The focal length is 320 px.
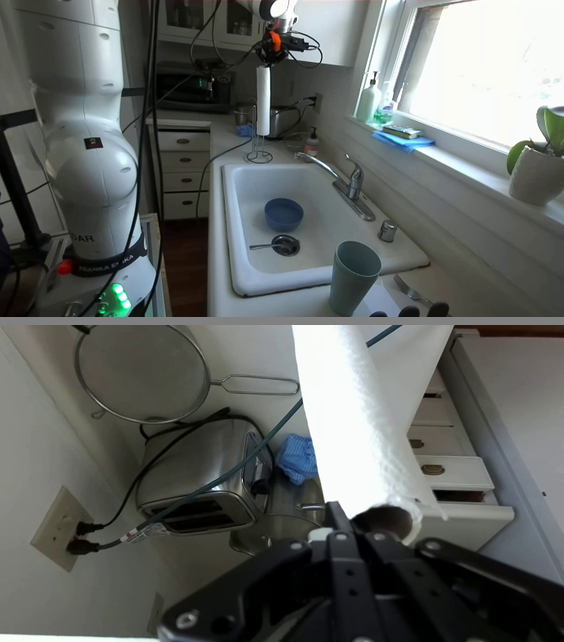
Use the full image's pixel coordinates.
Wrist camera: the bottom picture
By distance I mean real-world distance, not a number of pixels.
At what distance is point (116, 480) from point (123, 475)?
19 millimetres

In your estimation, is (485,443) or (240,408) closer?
(240,408)

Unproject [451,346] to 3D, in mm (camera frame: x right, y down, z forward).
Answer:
(708, -590, 1368)

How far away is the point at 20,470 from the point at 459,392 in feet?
4.61

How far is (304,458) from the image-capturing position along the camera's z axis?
68.7 cm

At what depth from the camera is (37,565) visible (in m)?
0.52

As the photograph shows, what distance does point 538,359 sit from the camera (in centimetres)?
128.0

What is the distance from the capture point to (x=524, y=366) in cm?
123.9

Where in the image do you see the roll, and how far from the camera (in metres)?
[348,421], 0.175 metres

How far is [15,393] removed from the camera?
46.9 centimetres

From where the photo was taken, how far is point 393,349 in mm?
532

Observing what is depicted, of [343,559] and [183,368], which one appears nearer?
[343,559]

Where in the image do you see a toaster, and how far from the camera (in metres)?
(198, 474), 0.581 metres

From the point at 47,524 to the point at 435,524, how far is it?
97.3 cm

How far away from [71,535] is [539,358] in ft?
5.50

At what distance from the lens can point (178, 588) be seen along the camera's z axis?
3.649 ft

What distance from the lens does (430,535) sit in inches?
41.08

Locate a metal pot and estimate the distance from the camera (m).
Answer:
(277, 532), 0.742 m

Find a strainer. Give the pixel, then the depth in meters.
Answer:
(143, 371), 0.567 meters

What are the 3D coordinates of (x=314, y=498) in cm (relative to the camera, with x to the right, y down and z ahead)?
(6.9, 3.0, 74.6)

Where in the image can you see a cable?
[282,421]

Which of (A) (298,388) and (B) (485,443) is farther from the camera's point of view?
(B) (485,443)
